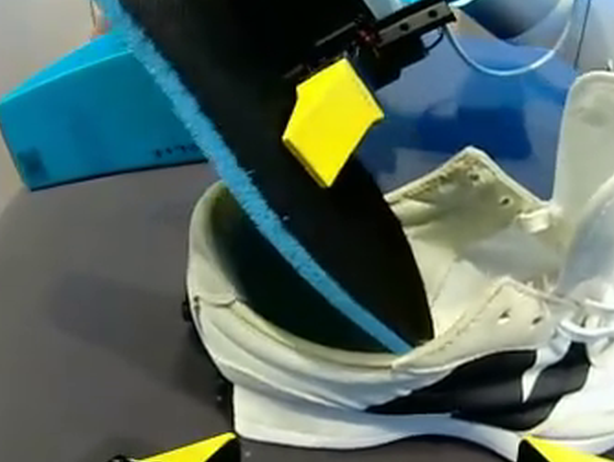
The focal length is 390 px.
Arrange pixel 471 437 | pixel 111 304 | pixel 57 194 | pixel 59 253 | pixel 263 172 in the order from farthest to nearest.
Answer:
pixel 57 194, pixel 59 253, pixel 111 304, pixel 471 437, pixel 263 172

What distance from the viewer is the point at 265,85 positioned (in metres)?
0.119

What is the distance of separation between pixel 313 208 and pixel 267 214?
0.065 ft

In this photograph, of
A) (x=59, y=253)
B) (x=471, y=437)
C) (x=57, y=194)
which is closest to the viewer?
(x=471, y=437)

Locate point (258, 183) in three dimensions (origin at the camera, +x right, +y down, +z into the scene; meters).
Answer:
(-0.012, -0.012, 0.096)

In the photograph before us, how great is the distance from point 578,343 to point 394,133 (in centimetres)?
34.0

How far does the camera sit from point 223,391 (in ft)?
0.679

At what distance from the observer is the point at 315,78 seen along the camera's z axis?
0.426ft

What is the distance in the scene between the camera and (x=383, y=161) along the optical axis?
377 mm

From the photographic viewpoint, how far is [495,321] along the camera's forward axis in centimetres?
11.0

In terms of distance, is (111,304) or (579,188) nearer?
(579,188)

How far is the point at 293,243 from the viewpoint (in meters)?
0.102

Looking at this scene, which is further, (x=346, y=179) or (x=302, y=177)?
(x=346, y=179)

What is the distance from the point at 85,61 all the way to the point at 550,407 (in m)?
0.738

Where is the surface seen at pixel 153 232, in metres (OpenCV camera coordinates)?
(-0.137, -0.002, 0.329)

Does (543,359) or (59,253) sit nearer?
(543,359)

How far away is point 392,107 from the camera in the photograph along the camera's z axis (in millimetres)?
483

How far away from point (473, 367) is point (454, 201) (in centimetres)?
6.9

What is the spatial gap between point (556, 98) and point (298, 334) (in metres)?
0.627

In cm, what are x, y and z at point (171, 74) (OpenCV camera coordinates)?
(-3.2, -3.6, 8.1)

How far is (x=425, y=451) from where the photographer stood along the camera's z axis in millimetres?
166

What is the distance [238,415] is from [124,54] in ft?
1.124

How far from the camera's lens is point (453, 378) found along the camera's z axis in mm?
127
